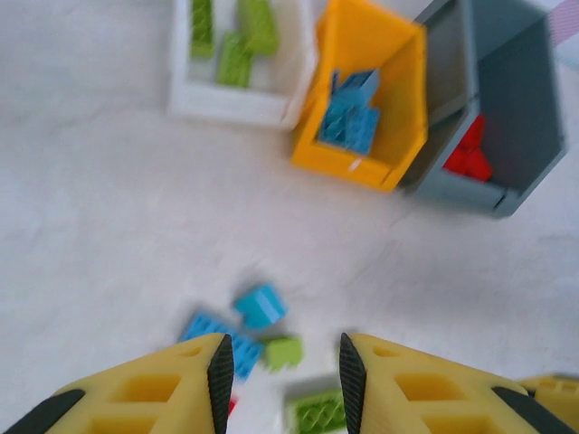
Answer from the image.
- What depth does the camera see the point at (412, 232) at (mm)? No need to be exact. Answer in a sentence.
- That's 423 mm.
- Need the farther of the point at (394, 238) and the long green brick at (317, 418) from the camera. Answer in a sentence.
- The point at (394, 238) is further away.
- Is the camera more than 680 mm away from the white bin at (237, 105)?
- No.
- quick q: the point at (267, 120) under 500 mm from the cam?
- Yes.
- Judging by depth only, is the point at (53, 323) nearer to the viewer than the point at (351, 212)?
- Yes.
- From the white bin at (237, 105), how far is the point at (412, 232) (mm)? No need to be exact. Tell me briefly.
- Best guess: 251 mm.
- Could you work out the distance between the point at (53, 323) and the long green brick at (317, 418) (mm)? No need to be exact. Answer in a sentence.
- The distance is about 227 mm.
